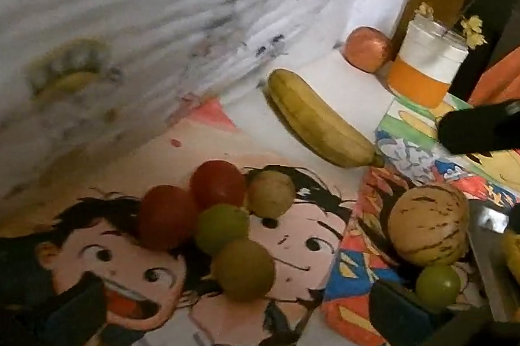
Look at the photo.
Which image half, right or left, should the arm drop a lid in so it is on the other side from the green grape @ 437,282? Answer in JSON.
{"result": "left"}
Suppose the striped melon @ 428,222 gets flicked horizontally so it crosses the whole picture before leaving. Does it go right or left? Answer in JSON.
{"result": "left"}
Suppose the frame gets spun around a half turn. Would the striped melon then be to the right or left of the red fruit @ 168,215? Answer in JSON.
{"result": "left"}
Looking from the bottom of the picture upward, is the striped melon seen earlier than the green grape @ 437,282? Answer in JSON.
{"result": "no"}
